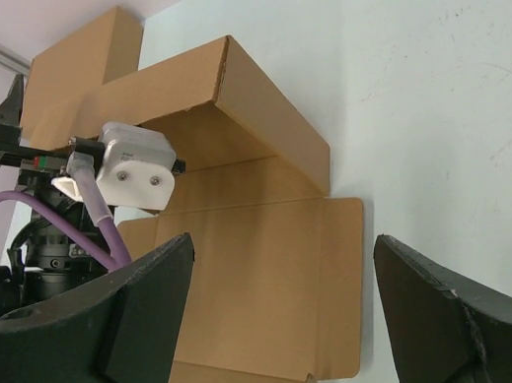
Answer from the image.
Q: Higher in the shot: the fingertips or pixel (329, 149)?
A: pixel (329, 149)
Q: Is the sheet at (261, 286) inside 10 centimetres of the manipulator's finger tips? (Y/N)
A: N
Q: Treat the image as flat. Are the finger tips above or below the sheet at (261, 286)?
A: above
